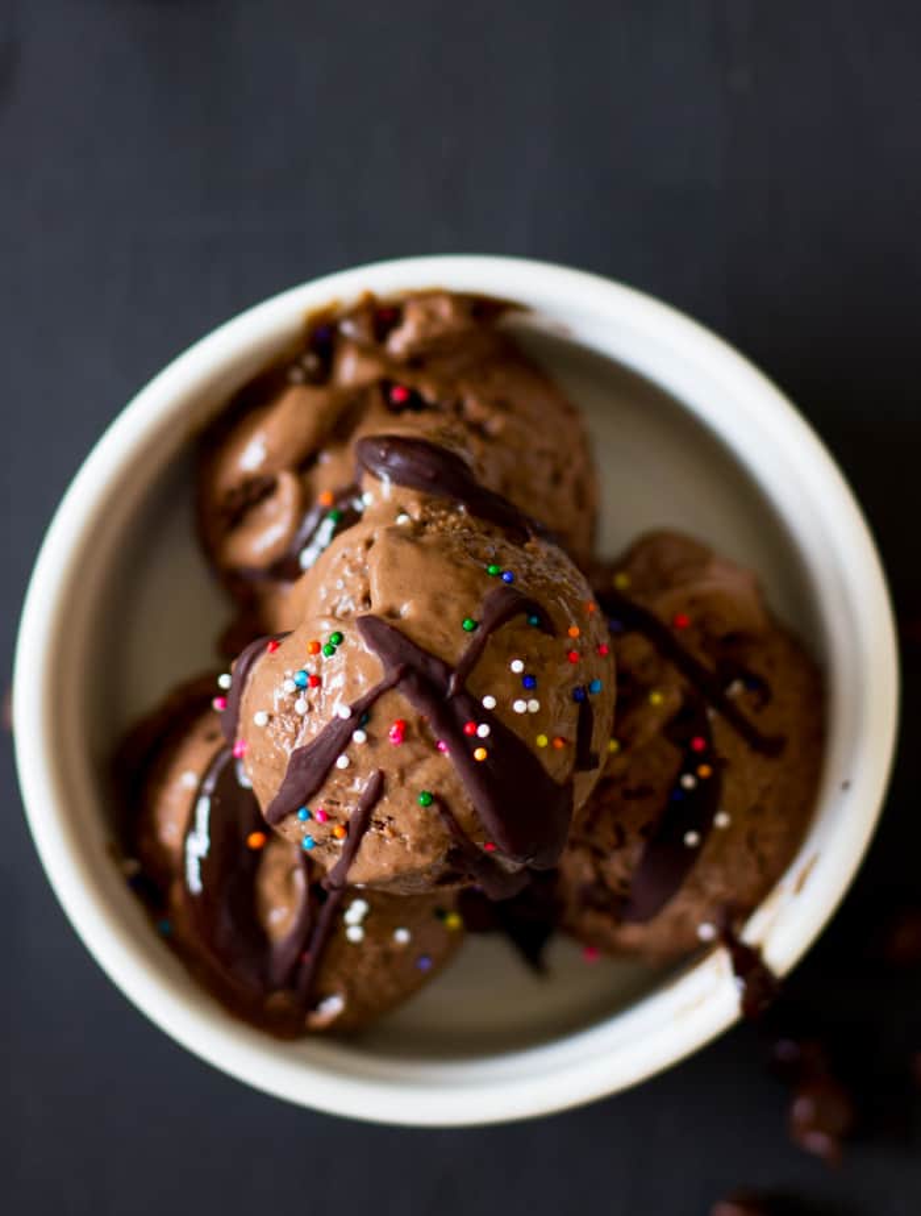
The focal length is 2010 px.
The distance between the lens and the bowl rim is 0.289 m.
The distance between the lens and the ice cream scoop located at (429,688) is 0.236 m.
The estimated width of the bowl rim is 0.120 m.
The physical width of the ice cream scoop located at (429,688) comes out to 0.053 m.
